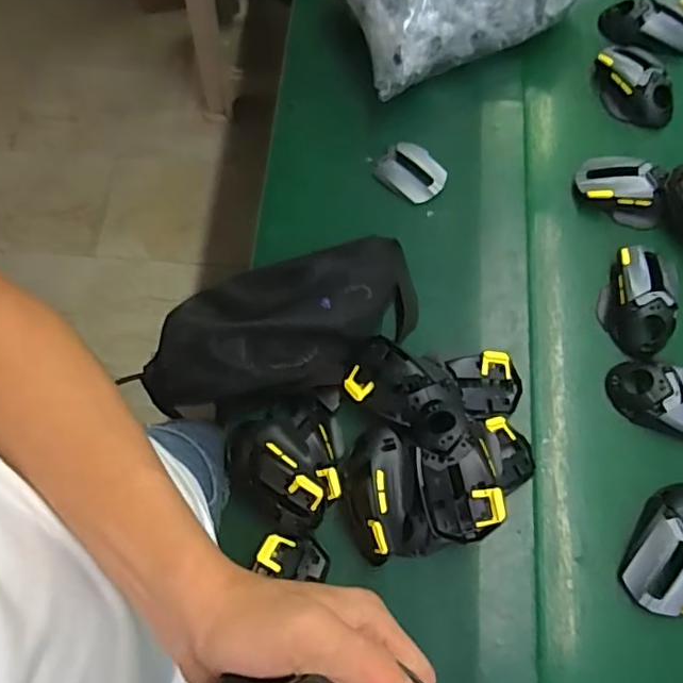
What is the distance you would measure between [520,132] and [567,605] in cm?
50.8

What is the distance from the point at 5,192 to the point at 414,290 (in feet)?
4.46

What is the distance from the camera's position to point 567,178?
2.230ft

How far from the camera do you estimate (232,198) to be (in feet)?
4.91

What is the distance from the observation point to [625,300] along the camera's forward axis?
1.962 feet

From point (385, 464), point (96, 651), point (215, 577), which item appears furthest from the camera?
point (385, 464)

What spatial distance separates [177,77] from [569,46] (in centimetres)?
113.6

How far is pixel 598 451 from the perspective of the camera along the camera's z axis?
0.58 meters

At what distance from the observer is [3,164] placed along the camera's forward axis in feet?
5.26

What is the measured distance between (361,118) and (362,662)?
0.62 metres

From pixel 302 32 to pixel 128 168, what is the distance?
38.68 inches

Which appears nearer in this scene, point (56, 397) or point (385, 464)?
point (56, 397)

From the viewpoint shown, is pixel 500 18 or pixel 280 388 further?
pixel 500 18

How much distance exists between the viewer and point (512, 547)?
54.3cm

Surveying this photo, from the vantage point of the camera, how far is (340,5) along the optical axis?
73.4cm

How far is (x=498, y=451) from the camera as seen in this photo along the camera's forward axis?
533 mm

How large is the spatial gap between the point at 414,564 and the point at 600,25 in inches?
26.46

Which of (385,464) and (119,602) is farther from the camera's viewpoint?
(385,464)

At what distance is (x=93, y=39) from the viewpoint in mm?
1705

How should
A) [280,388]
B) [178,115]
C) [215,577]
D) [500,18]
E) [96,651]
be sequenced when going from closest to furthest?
[215,577], [96,651], [280,388], [500,18], [178,115]

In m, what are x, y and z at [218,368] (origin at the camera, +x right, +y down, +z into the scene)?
(-0.110, 0.024, 0.559)

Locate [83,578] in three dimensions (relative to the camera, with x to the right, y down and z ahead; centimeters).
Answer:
(-13.5, 12.4, 32.9)

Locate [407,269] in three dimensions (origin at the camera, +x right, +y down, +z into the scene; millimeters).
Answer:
(70, -76, 645)
